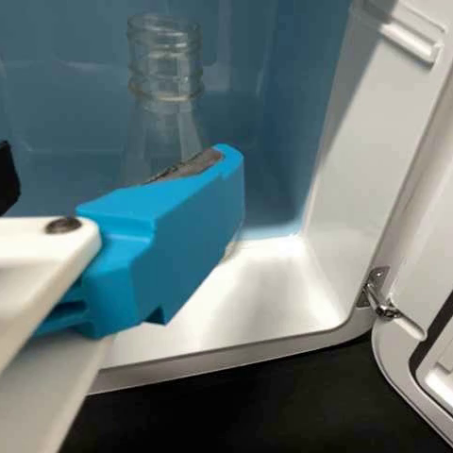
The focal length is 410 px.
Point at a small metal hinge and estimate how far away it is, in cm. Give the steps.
Pixel: (371, 296)
Edges: (369, 273), (380, 317)
Size in pixels = sqrt((380 - 369)**2 + (317 - 273)**2) = 45 px
Physical size ~ 2.4 cm
Depth = focal length * physical size / size in pixels = 410 * 2.4 / 45 = 21.9 cm
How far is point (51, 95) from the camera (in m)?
0.304
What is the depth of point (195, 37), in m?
0.210
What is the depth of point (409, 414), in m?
0.236
